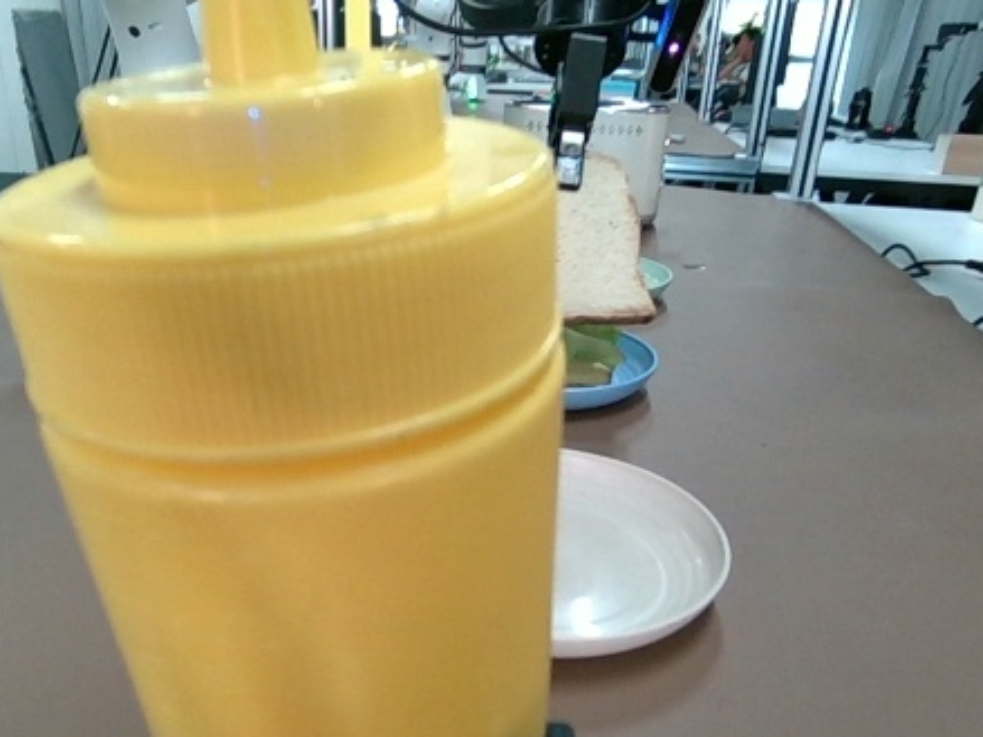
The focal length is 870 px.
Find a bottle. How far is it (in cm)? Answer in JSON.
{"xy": [310, 493], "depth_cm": 7.4}
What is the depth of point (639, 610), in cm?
42.5
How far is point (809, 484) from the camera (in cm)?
56.8
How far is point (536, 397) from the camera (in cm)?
8.2
